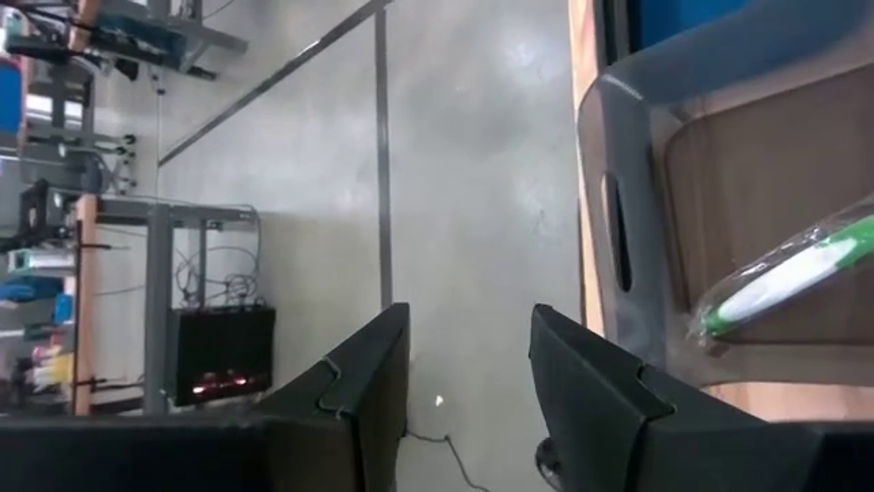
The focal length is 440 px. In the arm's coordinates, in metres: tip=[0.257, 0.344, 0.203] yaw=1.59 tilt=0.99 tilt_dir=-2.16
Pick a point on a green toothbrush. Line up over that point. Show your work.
Green toothbrush: at (779, 279)
Going straight down, the gripper lands at: (739, 320)
Gap right in the image ≈ 0.019 m
Gap up in the image ≈ 0.019 m
Image right, in the arm's axes = (cos(yaw), sin(yaw)) = (cos(1.59), sin(1.59)) = (-0.019, 1.000)
Image up, in the arm's axes = (-sin(yaw), cos(yaw)) = (-1.000, -0.019)
Move = gap right × image right + gap up × image up = 0.019 × (-0.019, 1.000) + 0.019 × (-1.000, -0.019) = (-0.019, 0.019) m
Goal = tip + move = (0.257, 0.344) + (-0.019, 0.019) = (0.238, 0.363) m
Distance to move = √((-0.019)² + 0.019²) = 0.027 m
Lined up before moving (within 0.02 m)? 0.027 ≥ 0.02, so no
